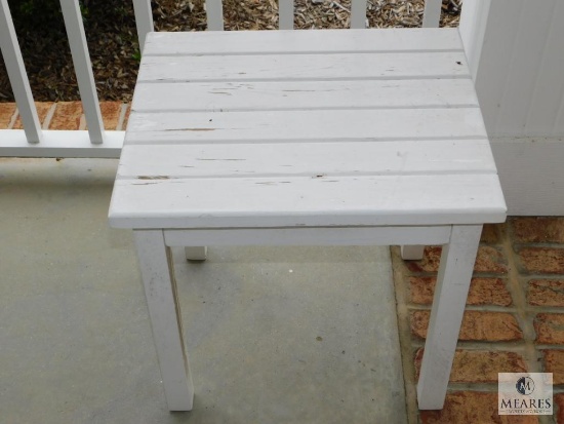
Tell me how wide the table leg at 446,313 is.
0.04 meters.
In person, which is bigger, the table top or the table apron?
The table top.
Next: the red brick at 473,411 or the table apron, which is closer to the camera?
The table apron.
